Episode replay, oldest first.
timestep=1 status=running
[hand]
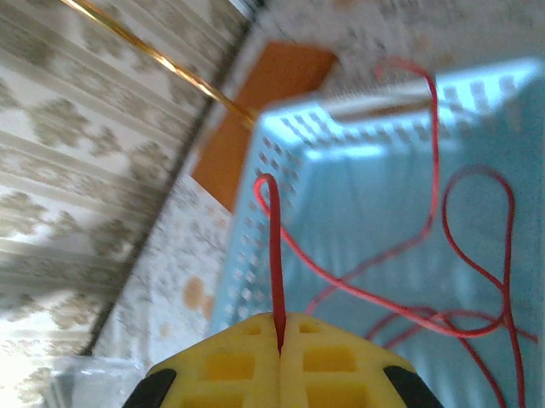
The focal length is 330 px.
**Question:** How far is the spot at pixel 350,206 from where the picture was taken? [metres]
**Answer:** 0.303

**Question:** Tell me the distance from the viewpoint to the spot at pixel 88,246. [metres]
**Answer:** 0.531

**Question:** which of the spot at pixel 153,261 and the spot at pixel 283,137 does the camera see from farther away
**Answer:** spot at pixel 153,261

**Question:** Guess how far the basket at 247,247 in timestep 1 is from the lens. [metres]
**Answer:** 0.283

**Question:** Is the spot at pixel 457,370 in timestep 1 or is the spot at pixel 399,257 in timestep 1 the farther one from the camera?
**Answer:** spot at pixel 399,257 in timestep 1

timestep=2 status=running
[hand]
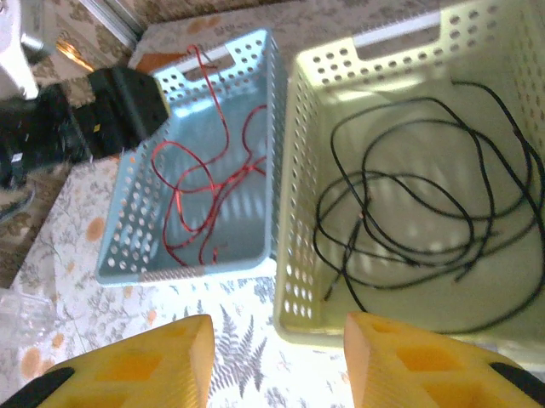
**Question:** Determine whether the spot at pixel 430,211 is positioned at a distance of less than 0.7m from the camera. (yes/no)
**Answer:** Yes

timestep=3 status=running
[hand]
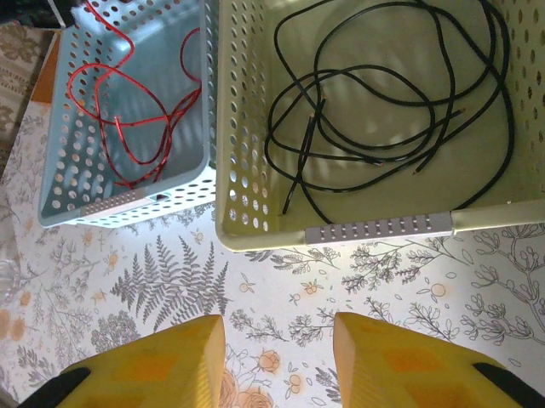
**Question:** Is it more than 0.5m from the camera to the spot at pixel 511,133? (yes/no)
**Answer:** No

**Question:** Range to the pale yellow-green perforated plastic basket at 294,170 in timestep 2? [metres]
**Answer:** 0.311

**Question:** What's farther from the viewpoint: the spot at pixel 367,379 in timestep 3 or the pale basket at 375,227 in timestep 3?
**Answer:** pale basket at 375,227 in timestep 3

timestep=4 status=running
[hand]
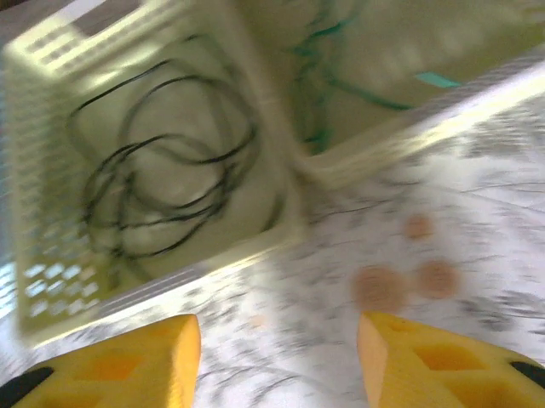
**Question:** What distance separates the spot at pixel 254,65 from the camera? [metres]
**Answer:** 0.222

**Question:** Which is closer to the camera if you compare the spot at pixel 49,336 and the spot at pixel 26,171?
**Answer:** spot at pixel 49,336

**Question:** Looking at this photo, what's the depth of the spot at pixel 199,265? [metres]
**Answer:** 0.194

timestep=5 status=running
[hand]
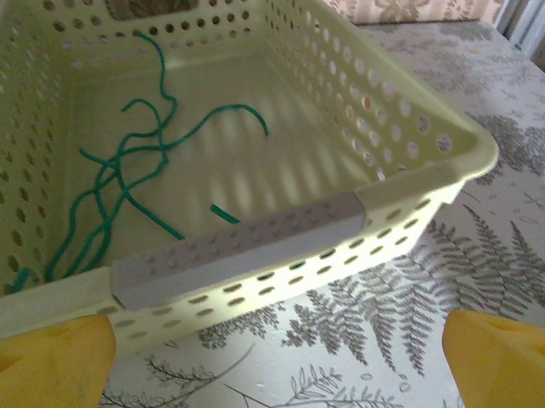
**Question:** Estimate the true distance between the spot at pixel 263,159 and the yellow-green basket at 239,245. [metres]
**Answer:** 0.147

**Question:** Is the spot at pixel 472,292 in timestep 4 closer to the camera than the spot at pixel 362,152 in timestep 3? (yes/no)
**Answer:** Yes

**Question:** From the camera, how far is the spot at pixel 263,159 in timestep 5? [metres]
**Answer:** 0.239

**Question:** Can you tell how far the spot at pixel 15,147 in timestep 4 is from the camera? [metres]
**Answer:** 0.276

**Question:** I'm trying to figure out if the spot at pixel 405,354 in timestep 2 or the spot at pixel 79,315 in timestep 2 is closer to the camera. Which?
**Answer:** spot at pixel 405,354 in timestep 2

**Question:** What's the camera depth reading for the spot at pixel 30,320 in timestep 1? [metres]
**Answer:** 0.513

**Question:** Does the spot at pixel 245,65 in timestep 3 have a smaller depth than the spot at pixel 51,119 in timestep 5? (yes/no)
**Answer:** No

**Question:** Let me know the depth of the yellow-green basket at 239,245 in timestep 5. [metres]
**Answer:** 0.099

